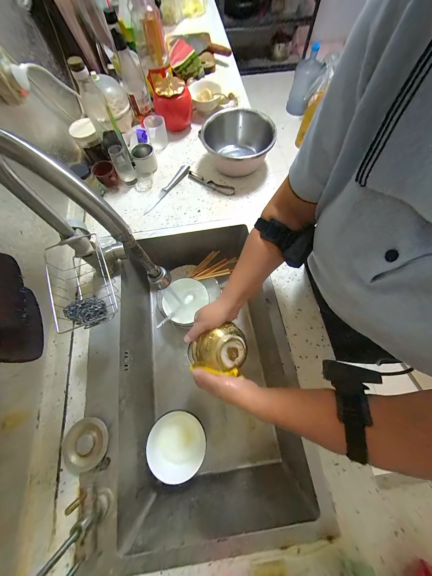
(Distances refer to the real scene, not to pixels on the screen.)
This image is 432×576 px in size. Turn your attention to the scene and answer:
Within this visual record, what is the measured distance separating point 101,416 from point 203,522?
11.12 inches

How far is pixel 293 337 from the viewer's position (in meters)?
0.452

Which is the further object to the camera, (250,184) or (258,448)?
(250,184)

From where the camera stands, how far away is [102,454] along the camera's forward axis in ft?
1.220

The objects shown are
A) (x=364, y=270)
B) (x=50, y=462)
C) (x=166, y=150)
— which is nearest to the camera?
(x=364, y=270)

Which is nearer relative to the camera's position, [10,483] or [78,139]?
[10,483]

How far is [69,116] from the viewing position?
618 mm

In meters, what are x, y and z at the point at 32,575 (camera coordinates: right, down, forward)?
(-0.293, 0.459, 0.316)

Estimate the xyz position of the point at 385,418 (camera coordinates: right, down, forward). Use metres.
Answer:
(0.203, 0.156, 0.236)

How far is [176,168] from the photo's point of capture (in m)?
0.665

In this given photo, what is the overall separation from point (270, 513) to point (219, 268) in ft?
1.865

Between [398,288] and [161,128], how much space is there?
774 mm

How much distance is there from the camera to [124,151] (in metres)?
0.561

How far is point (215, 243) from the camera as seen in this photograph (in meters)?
0.618

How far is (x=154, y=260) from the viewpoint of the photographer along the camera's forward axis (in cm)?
63.1

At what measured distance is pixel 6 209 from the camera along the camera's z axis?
373mm

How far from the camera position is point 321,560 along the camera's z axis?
31.8 cm

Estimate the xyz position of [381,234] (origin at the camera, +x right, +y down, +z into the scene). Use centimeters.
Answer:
(17.4, -5.7, 20.8)

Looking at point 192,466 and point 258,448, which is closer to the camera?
point 192,466

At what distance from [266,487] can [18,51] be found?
1.106 m

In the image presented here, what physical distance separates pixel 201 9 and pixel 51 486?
208.7 cm

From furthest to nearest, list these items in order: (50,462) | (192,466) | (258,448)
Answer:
(258,448) → (192,466) → (50,462)

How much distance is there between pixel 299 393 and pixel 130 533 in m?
0.419
